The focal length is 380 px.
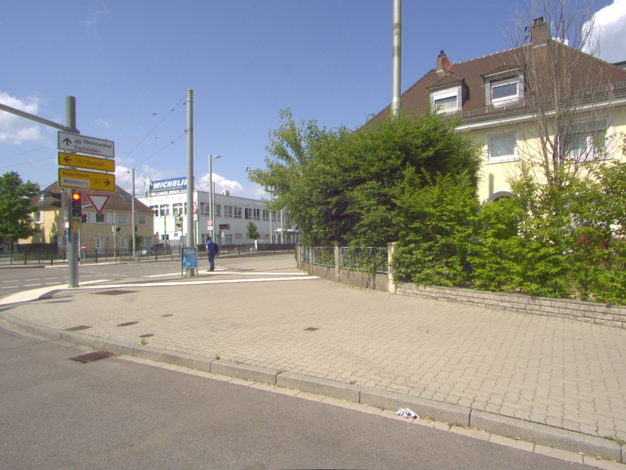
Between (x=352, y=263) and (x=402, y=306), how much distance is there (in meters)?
4.07

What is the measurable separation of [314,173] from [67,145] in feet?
27.7

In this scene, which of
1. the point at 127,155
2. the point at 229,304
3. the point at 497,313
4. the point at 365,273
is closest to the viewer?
the point at 497,313

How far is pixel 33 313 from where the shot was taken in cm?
822

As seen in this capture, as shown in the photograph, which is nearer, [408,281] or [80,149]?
[408,281]

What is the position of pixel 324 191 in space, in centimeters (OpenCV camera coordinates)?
(36, -129, 1185)

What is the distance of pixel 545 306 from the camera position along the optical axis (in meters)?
6.27

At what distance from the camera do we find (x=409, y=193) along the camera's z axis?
9033mm

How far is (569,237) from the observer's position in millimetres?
6114

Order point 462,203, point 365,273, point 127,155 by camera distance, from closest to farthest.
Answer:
point 462,203 < point 365,273 < point 127,155

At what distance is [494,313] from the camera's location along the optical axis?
22.3 ft

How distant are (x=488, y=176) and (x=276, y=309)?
12801 millimetres

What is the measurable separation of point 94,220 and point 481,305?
52.1 metres

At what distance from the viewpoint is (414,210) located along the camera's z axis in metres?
8.60

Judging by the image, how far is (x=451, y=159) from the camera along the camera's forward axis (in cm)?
1082

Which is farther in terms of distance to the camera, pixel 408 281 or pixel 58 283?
pixel 58 283

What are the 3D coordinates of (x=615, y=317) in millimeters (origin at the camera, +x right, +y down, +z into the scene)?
(4421, 1163, 5475)

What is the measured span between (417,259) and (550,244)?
2851 millimetres

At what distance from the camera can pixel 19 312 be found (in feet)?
27.6

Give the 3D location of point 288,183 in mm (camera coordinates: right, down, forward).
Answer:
(-931, -1958, 15255)

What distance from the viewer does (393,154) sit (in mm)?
9708

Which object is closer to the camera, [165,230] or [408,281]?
[408,281]

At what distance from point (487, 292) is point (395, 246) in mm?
2653
